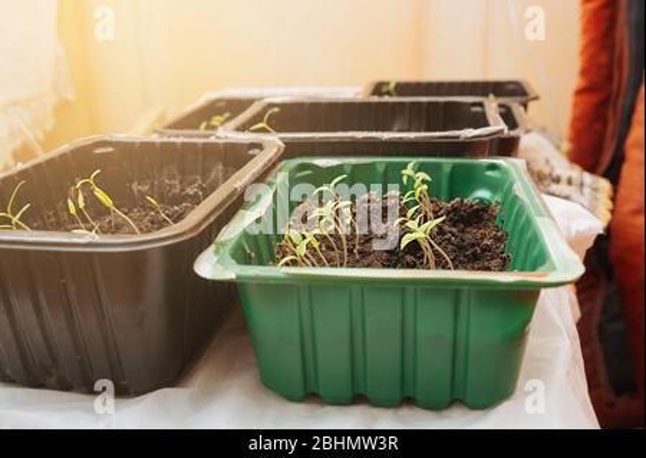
<question>Along the viewing direction, how far away is the green plastic container located at [394, 305], in inches? Number only.</question>
<answer>12.2</answer>
<question>How far are the green plastic container located at [394, 305] and the surface at [309, 46] from each other, in inches? Number only.</question>
<answer>16.2</answer>
<question>Work out how far the green seedling sprout located at [421, 214] is from the camera's viewpoint. [inches] Number only.</question>
<answer>14.5</answer>
<question>How far would I have to move to get from the black plastic tray located at [379, 124] to the green seedling sprout located at [421, 214] in a straight line, in inches? Number only.</question>
<answer>7.0</answer>
<question>Relative to the camera, is the surface at [309, 46] nearer than the black plastic tray located at [379, 124]? True or false?</question>
<answer>false</answer>
